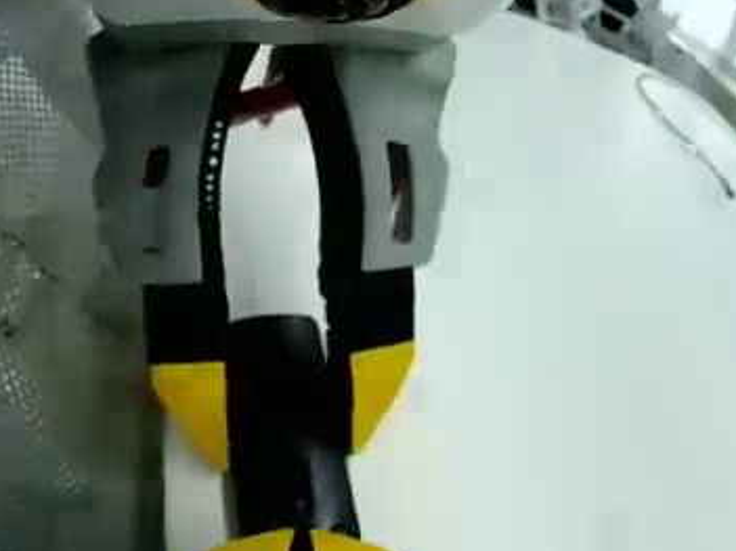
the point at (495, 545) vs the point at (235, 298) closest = the point at (495, 545)
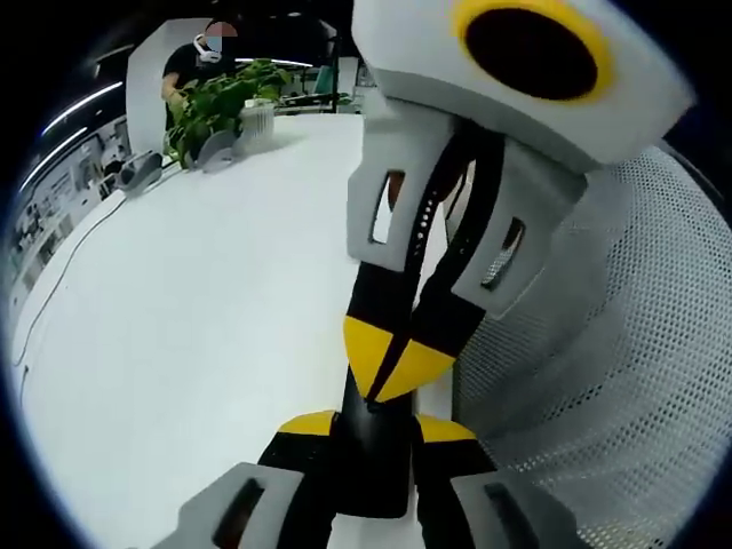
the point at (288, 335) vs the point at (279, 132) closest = the point at (288, 335)
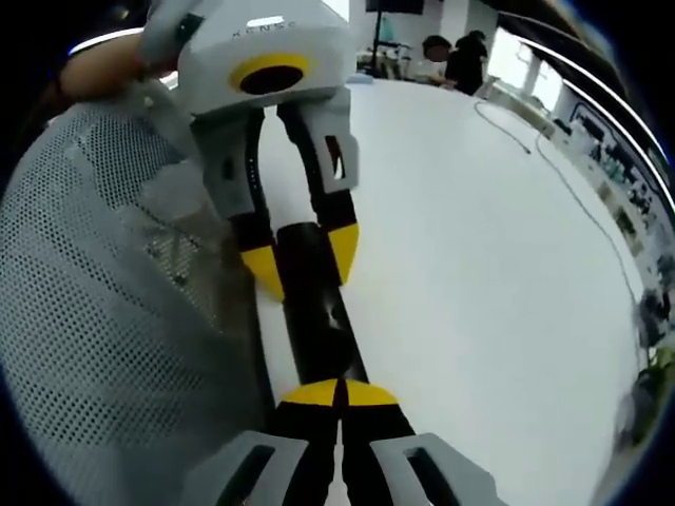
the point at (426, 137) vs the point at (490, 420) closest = the point at (490, 420)
